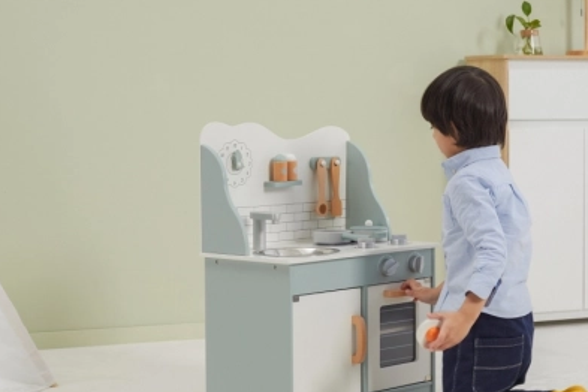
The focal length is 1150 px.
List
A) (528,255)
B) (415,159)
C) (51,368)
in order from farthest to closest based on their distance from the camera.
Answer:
(415,159) > (51,368) > (528,255)

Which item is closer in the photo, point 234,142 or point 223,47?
point 234,142

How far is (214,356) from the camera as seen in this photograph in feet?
10.2

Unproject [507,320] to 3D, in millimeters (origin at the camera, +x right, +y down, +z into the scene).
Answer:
(540, 316, 2893)

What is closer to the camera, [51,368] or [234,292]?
[234,292]

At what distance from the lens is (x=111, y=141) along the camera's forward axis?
14.2ft

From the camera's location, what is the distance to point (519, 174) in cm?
445

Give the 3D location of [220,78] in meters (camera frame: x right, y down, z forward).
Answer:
(-0.28, -0.45, 4.43)

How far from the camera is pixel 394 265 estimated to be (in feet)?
10.3

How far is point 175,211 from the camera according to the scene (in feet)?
14.5

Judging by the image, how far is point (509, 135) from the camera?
443 cm

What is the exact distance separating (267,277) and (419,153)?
6.11 feet

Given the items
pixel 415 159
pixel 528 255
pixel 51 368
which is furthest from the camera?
pixel 415 159

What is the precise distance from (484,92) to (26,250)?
204cm

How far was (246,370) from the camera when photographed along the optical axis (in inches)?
120

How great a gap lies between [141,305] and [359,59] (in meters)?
1.29

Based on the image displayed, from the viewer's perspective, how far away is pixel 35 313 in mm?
4286

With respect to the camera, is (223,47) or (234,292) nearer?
(234,292)

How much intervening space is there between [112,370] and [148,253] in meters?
0.62

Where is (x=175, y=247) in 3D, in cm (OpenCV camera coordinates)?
(-45, 20, 443)

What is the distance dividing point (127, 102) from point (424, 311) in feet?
5.36

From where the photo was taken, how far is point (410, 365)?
10.6 ft

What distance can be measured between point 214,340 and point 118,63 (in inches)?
61.0
